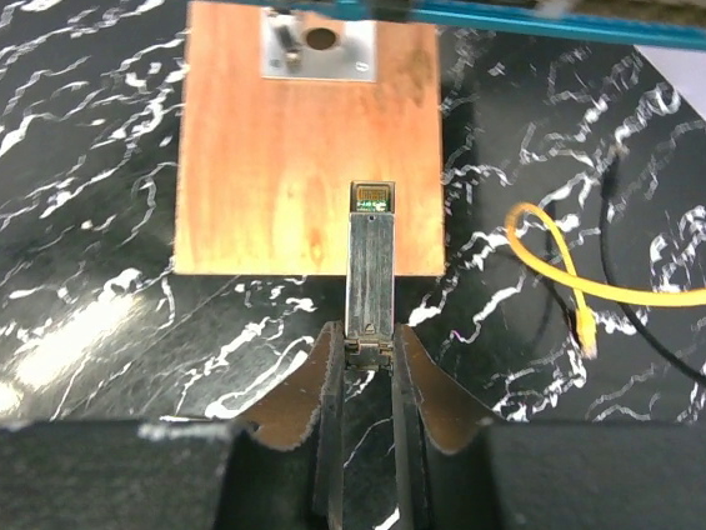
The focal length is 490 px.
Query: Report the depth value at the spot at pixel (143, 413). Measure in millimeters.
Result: 393 mm
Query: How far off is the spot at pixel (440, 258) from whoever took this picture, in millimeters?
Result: 415 mm
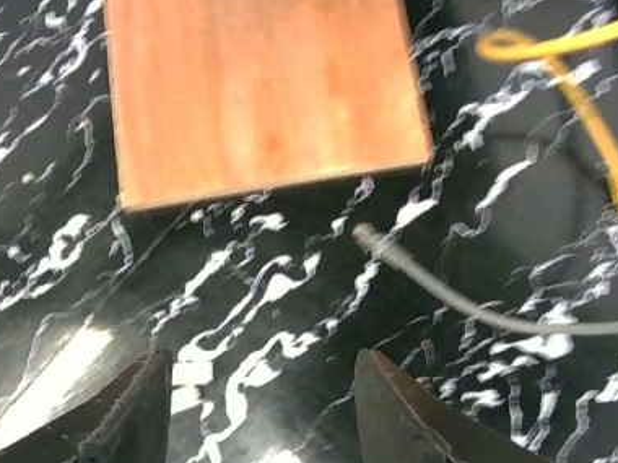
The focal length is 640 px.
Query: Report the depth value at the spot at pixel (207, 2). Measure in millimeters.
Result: 496 mm
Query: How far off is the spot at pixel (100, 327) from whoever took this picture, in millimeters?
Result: 446 mm
